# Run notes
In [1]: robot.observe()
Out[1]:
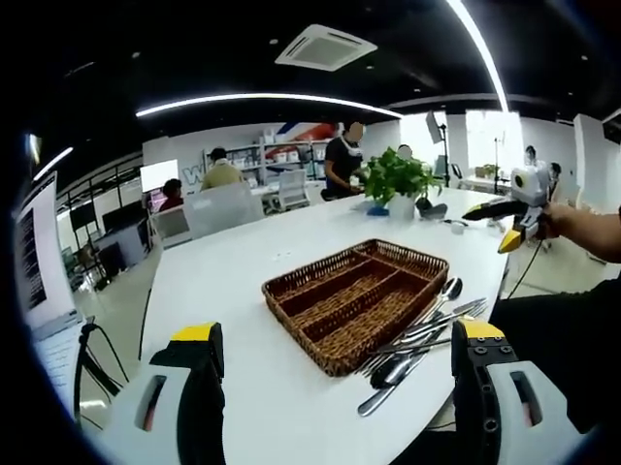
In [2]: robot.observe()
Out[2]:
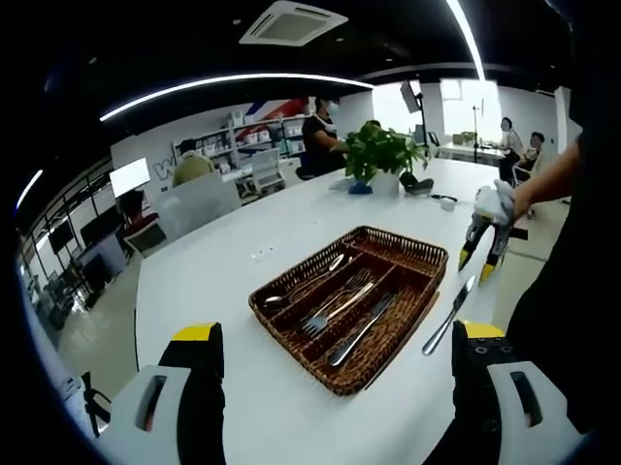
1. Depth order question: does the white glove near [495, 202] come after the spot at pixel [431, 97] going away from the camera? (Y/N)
N
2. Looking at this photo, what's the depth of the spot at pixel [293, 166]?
About 2.991 m
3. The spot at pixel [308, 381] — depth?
About 0.249 m
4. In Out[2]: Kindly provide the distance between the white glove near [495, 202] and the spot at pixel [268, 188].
About 2.869 m
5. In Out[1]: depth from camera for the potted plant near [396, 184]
About 0.833 m
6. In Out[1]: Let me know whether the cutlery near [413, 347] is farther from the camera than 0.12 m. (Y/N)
Y
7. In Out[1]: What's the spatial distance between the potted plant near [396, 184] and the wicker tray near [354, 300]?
About 0.644 m
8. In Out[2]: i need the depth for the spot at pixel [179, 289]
About 0.478 m
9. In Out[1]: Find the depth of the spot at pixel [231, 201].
About 1.158 m
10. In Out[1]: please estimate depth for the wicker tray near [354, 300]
About 0.347 m
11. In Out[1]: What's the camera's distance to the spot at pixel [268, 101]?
About 3.303 m
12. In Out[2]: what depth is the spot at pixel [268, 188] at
About 2.801 m
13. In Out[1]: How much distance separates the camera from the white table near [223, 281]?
About 0.498 m
